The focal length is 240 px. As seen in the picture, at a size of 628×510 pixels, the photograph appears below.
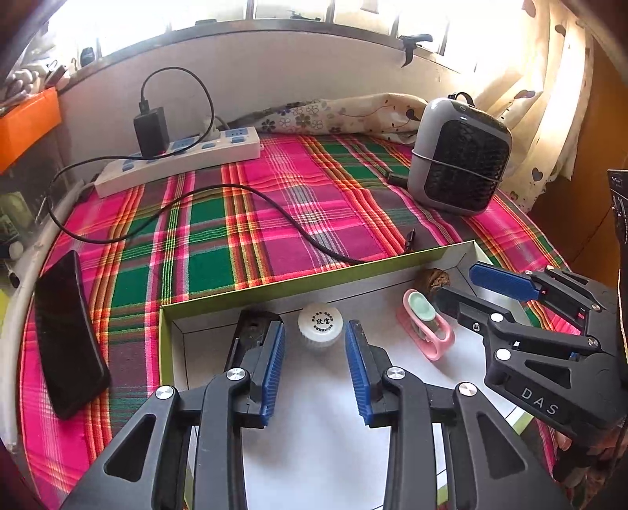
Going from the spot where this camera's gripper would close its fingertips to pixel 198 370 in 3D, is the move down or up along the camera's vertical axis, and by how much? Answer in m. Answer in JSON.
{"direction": "down", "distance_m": 0.030}

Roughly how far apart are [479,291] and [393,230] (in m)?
0.104

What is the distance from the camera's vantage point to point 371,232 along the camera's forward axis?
0.730 ft

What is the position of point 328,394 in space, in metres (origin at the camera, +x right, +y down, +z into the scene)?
(0.009, 0.076, 0.129)

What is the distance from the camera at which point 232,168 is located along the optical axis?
28.1 centimetres

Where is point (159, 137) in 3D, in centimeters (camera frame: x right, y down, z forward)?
(-20.8, -17.5, 24.4)

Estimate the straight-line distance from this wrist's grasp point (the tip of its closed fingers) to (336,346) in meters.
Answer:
0.029

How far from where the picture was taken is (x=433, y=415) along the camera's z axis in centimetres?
6.3

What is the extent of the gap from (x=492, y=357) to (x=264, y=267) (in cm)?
16.1

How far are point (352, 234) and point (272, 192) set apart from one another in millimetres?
100

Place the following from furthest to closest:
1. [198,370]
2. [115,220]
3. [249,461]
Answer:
[115,220] > [198,370] > [249,461]

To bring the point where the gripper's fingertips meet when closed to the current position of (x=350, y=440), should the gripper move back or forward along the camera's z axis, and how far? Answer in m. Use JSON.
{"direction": "back", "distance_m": 0.019}

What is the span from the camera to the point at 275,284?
135mm

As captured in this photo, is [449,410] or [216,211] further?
[216,211]

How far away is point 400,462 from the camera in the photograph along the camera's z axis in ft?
0.137

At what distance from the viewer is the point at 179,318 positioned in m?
0.128

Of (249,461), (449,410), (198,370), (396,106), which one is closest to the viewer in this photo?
(449,410)

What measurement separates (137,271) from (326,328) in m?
0.167

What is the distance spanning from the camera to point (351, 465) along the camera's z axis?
10.1cm

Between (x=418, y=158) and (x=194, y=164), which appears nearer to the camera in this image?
(x=418, y=158)

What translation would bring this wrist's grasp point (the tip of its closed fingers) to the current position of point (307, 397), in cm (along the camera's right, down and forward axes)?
(-0.4, 4.2, -0.4)

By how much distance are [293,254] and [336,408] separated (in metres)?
0.120

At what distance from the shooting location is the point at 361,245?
210 millimetres

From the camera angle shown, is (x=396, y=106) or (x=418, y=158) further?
(x=396, y=106)

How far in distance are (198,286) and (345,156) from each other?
0.277 metres

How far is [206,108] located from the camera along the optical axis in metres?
0.323

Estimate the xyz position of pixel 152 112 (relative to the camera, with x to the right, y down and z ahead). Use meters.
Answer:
(-0.213, -0.204, 0.217)
